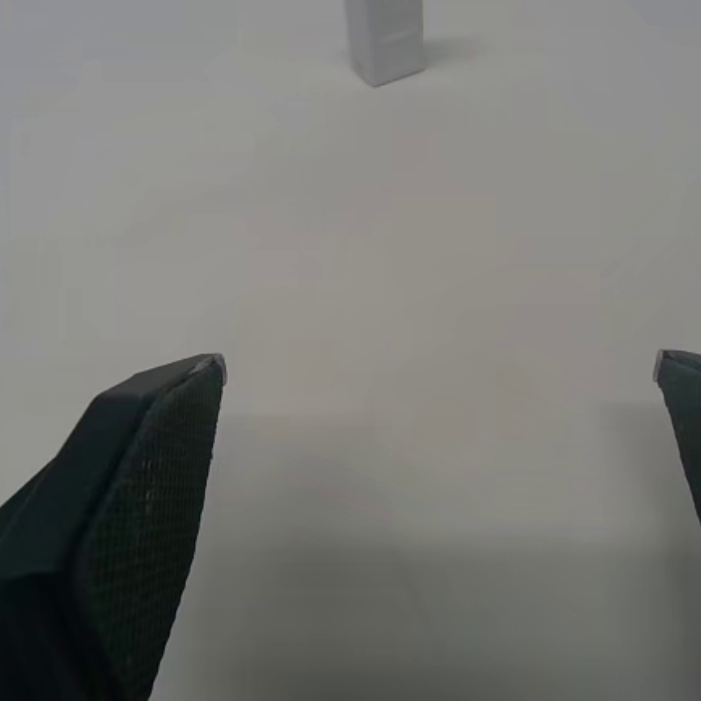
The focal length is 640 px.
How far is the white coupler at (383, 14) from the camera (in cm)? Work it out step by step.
Actual size: about 2.5 cm
Edges: (346, 19), (421, 10)
Apparent size = sqrt((421 - 346)^2 + (19 - 10)^2) = 76 px
Depth = focal length * actual size / apparent size = 640 * 2.5 / 76 = 21.1 cm
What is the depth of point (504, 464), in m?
0.11
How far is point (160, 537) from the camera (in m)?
0.07
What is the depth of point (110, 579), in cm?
6.2
